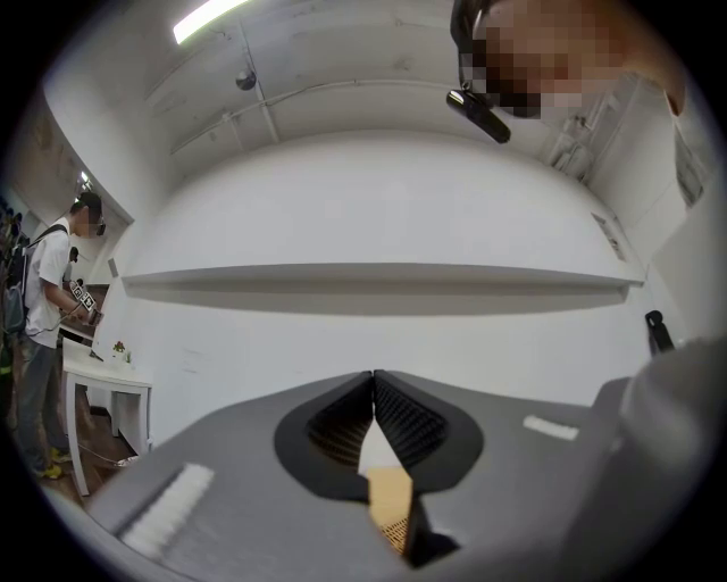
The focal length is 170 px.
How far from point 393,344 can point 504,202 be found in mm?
1001

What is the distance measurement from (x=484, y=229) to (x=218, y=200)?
168.4 cm

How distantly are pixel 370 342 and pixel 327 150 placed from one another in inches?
54.80

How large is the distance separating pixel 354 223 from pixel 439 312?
1.709 ft

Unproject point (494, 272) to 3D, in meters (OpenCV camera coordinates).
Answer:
(0.542, -0.074, 0.617)

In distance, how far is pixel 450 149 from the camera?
3.474 ft

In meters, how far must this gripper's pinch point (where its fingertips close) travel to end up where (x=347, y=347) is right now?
0.570

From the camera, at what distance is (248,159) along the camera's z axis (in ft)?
4.028

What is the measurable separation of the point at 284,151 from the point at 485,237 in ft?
5.493

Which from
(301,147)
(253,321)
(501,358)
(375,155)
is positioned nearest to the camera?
(501,358)

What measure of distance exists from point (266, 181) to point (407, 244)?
1064 mm

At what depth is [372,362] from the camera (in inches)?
24.37

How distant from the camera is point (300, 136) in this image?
1.328m

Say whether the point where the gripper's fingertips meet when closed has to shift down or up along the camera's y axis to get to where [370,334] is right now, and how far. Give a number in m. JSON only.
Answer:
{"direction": "down", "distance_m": 0.125}

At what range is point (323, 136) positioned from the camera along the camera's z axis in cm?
126.0

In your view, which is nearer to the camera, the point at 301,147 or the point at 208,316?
the point at 208,316

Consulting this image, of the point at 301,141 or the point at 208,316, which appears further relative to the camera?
the point at 301,141

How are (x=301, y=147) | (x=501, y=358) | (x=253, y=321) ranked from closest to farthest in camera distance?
(x=501, y=358), (x=253, y=321), (x=301, y=147)

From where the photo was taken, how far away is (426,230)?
67.0 cm

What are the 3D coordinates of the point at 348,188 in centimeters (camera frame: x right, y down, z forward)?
(-9.3, -54.2, 83.0)

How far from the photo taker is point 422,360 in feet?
1.999

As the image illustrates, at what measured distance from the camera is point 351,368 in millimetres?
611

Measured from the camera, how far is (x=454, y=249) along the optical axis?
62.2cm

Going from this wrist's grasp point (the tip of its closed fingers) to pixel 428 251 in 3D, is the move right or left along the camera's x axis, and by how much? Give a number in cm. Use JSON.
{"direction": "right", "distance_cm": 23.2}

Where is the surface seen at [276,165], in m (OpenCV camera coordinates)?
(-0.687, -0.963, 1.063)

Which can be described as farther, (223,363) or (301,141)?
(301,141)

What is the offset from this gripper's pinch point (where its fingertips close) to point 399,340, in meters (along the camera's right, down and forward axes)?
(0.124, 0.146, 0.538)
